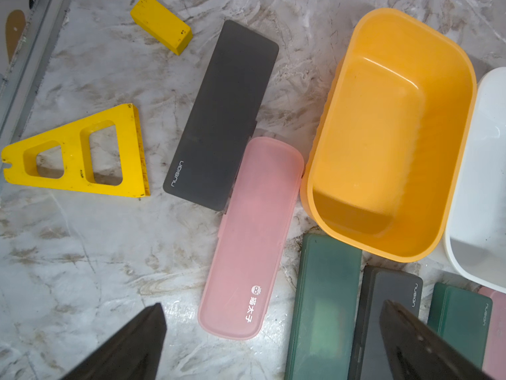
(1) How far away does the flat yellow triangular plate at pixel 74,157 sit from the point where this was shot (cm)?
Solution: 22.9 cm
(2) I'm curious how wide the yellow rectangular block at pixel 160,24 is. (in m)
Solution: 0.034 m
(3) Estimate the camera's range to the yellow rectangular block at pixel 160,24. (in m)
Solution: 0.253 m
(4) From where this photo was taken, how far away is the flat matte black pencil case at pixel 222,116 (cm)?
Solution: 24.9 cm
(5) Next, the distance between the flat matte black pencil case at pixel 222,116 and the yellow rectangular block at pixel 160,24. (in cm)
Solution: 12.1 cm
